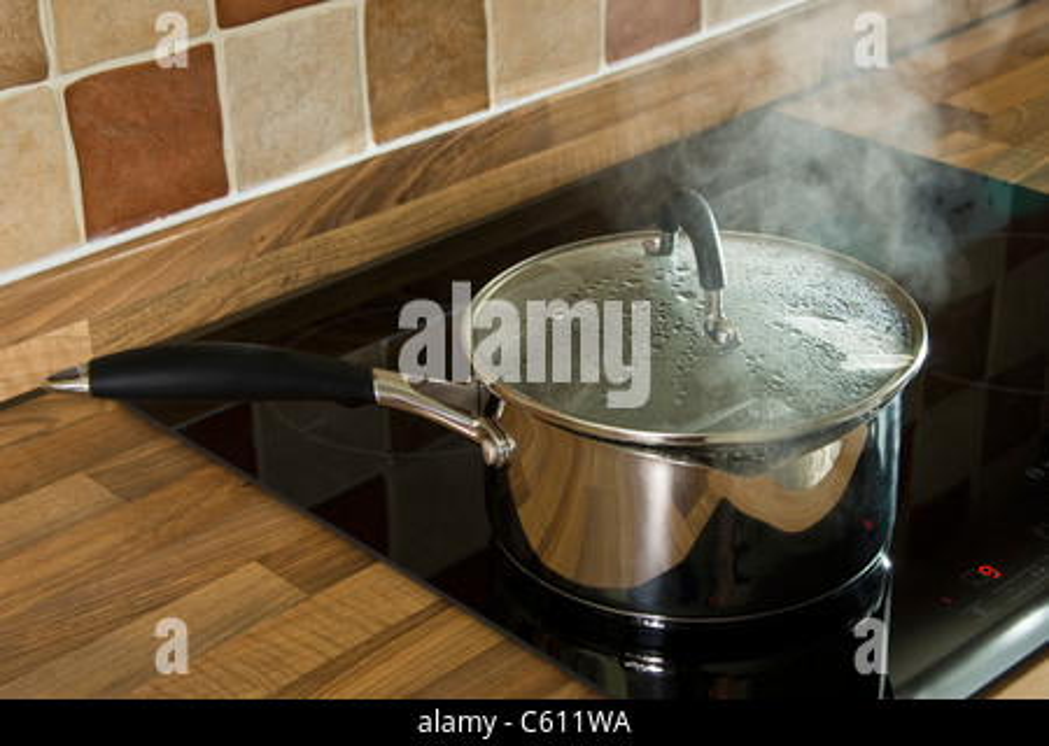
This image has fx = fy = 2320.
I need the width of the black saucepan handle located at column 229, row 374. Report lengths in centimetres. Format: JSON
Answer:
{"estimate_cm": 2.5}
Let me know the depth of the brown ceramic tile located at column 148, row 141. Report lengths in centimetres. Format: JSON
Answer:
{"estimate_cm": 120.9}
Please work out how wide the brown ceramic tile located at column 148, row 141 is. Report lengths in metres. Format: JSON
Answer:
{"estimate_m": 0.095}
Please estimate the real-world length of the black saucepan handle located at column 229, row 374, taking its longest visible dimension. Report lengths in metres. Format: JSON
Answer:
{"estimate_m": 0.128}
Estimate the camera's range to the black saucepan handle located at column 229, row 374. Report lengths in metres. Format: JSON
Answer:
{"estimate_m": 1.048}
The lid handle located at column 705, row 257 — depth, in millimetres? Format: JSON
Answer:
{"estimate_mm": 1038}
